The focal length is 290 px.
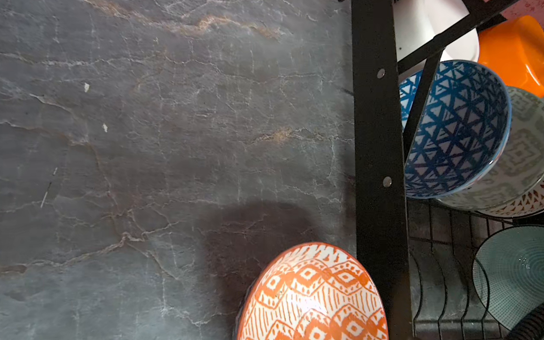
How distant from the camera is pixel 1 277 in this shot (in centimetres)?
15.3

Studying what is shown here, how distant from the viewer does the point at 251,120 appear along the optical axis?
0.854 ft

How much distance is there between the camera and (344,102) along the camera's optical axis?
324 mm

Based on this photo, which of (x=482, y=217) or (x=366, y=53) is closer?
(x=366, y=53)

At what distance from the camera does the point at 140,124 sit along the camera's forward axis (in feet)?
0.697

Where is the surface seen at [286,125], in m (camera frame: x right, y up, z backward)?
(0.013, 0.039, -0.278)

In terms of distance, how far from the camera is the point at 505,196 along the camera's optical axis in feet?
0.954

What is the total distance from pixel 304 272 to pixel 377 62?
188 millimetres

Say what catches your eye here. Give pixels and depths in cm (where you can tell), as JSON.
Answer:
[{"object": "pale green bowl", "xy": [528, 274], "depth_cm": 31.8}, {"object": "blue-patterned bowl", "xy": [453, 132], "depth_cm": 29.5}, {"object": "black wire dish rack", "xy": [377, 113]}]

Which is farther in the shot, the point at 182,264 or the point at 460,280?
the point at 460,280

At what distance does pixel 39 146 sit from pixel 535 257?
45.6 centimetres

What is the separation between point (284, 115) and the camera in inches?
10.99

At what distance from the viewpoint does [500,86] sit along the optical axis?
229mm

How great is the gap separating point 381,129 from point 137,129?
0.644ft

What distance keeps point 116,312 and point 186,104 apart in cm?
14.9

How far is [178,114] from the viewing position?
0.750 ft

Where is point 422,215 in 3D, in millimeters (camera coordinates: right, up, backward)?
(157, -45, -309)

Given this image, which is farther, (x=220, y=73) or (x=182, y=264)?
(x=220, y=73)
